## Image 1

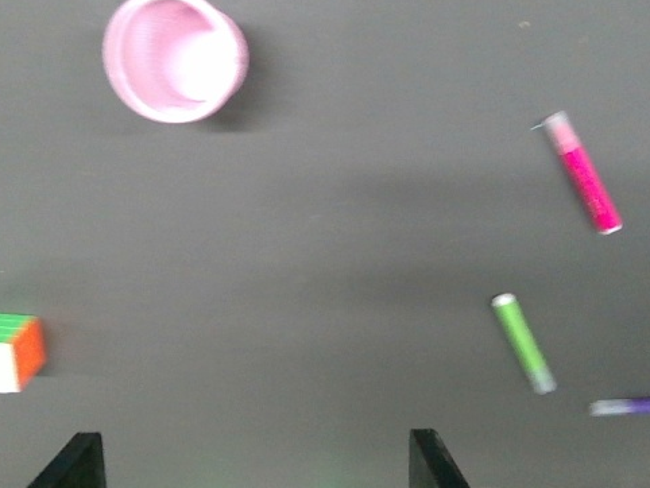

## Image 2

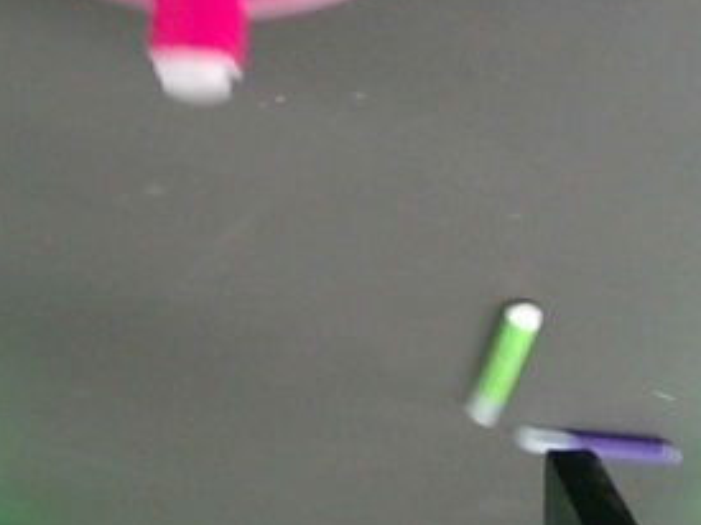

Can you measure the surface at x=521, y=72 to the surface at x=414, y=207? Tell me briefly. roughly 86 millimetres
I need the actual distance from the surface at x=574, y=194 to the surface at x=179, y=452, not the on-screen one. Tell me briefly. Roughly 307 millimetres in a straight line.
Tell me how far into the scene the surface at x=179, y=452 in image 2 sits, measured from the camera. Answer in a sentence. It's 609 millimetres away.
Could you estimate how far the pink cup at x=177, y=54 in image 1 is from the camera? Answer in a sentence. It's about 449 millimetres away.
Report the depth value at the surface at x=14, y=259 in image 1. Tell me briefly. Looks like 521 millimetres.
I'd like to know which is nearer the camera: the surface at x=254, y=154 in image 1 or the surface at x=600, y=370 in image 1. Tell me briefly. the surface at x=254, y=154 in image 1
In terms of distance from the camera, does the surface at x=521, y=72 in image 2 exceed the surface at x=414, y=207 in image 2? no
